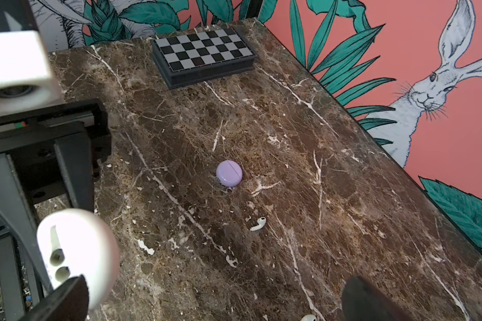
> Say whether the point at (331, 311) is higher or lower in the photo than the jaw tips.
lower
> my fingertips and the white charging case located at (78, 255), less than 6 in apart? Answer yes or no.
yes
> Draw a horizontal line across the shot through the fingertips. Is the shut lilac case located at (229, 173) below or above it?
above
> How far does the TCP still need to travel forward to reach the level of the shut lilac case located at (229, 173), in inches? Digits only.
13.4
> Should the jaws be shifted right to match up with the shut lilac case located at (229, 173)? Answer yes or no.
yes
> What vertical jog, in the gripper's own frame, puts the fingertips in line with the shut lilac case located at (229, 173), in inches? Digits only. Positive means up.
-6.8
